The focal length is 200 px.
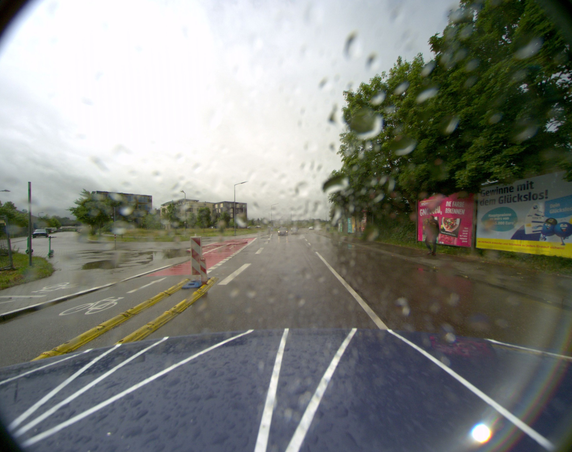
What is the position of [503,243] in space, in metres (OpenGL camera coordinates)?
(7.87, -0.55, -7.29)

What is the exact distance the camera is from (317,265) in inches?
325

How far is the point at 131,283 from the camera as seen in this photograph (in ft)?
20.6

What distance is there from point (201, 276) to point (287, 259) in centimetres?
537

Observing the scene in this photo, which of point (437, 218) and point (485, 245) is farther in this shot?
point (437, 218)

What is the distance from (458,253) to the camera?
9291 mm

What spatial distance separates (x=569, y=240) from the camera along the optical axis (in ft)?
18.3

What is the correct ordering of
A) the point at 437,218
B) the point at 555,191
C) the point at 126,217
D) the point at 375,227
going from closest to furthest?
the point at 555,191, the point at 437,218, the point at 375,227, the point at 126,217

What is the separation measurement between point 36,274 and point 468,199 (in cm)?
1644

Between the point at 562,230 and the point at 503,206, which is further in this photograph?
the point at 503,206

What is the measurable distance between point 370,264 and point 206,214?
51280 mm

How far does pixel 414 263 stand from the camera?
8323mm

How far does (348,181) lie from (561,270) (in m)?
12.3

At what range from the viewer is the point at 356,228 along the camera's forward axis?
79.0 feet

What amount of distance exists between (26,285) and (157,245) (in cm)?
1427

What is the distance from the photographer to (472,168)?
598cm

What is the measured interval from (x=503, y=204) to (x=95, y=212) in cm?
4736

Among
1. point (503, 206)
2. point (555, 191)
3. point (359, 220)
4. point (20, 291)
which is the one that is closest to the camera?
point (20, 291)

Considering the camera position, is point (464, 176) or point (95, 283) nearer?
point (95, 283)

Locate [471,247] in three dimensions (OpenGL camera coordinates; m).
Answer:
(7.93, -0.81, -8.66)

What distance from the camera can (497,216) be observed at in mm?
7592

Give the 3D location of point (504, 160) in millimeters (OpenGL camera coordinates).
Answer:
(5767, 1804, -5331)

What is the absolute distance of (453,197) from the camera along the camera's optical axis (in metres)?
9.67
